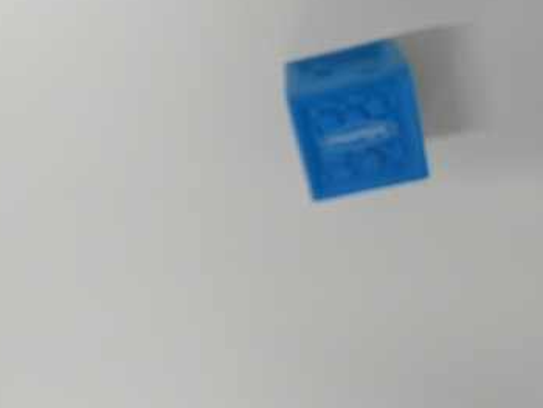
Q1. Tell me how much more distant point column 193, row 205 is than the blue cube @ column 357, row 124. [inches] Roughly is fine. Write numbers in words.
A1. Three inches.

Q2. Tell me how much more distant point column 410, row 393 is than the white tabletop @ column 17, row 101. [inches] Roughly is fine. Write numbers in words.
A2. Three inches.

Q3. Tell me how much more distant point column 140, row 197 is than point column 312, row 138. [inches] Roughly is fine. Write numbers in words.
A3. Three inches.

